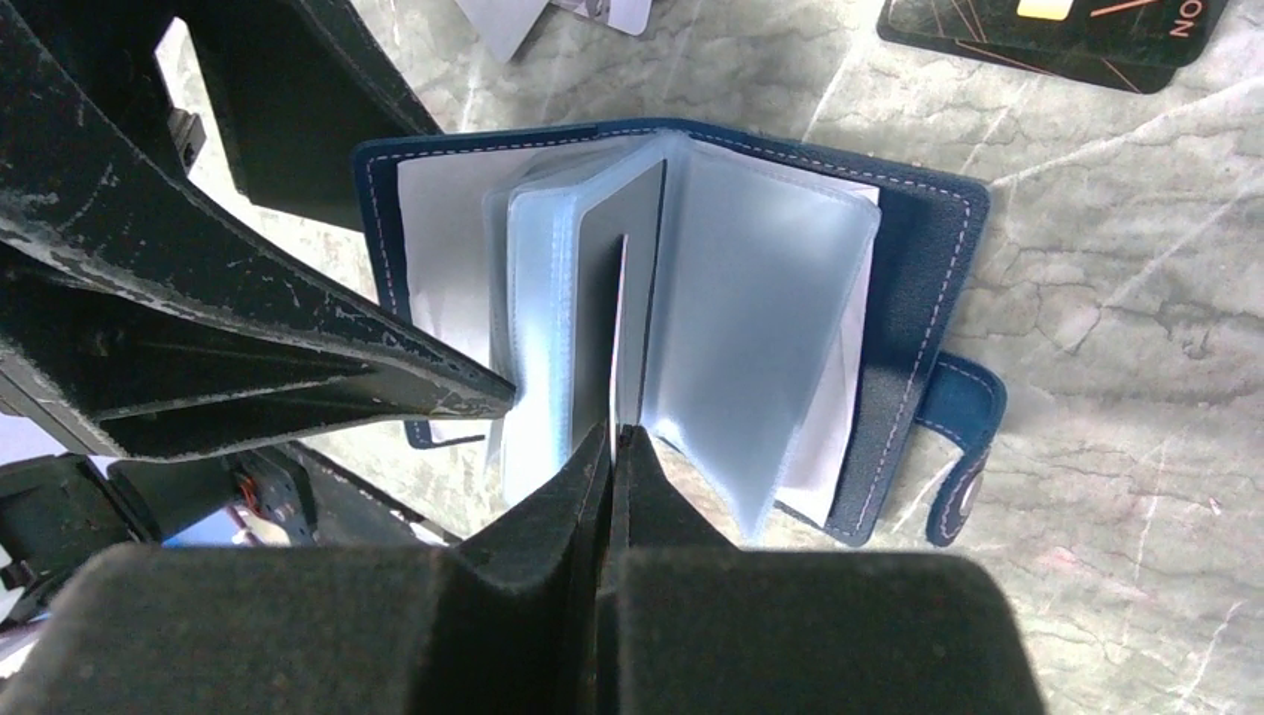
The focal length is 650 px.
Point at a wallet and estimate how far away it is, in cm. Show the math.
Position in the image: (695, 274)
Endpoints: (376, 280), (972, 362)
Apparent size = √((972 - 376)² + (362 - 280)²) = 602 px
Actual size ≈ 14.5 cm
Distance = focal length × actual size / apparent size = 650 × 14.5 / 602 = 15.7 cm
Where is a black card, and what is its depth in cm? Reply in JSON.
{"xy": [1121, 75], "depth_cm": 11.7}
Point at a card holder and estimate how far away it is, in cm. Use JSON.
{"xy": [932, 201], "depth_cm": 13.6}
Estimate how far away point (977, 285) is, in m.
0.148
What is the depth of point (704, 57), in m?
0.161
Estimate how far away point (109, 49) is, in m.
0.111
